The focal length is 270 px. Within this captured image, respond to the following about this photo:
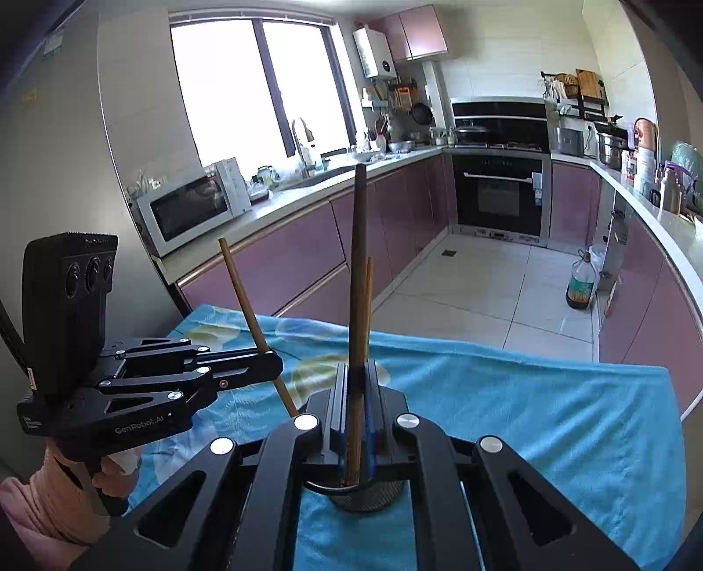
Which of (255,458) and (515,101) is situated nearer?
(255,458)

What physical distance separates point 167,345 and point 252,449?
0.131 metres

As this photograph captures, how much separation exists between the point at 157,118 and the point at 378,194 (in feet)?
4.197

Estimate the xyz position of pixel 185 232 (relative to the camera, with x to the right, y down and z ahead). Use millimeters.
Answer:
(-622, -268, 839)

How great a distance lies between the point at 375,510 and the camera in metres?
0.194

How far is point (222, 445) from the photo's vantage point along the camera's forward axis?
64 millimetres

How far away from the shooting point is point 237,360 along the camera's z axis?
0.475 feet

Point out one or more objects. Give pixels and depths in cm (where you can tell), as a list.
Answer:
- microwave [189, 207]: 81.5 cm
- dark brown chopstick [359, 264]
- oil bottle [581, 286]: 111.0 cm

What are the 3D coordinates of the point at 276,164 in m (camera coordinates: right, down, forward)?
(-0.467, -0.853, 1.450)

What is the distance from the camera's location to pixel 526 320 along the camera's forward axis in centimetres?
125.8

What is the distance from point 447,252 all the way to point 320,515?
2078mm

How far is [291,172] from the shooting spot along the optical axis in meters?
1.480

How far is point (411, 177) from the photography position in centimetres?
161.4

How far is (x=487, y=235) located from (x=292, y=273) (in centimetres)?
180.8

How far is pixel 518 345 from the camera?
1.156 meters

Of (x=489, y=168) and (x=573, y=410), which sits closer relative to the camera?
(x=573, y=410)

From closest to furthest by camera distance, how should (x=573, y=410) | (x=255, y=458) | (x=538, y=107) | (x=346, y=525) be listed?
(x=255, y=458) → (x=346, y=525) → (x=573, y=410) → (x=538, y=107)

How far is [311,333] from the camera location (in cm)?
41.4
